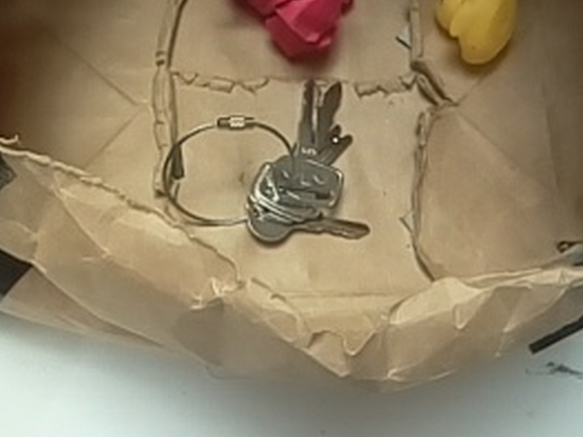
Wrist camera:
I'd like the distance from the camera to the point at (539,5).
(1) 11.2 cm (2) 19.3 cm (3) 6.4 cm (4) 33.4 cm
(4) 33.4 cm
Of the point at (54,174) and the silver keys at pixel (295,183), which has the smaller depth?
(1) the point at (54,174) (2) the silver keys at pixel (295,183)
(1) the point at (54,174)
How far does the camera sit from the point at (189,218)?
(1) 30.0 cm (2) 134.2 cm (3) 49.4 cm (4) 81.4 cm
(1) 30.0 cm
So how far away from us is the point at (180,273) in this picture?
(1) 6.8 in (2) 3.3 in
(1) 6.8 in
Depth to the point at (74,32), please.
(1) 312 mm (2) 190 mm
(1) 312 mm
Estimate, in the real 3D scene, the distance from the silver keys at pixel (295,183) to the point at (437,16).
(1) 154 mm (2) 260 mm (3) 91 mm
(3) 91 mm
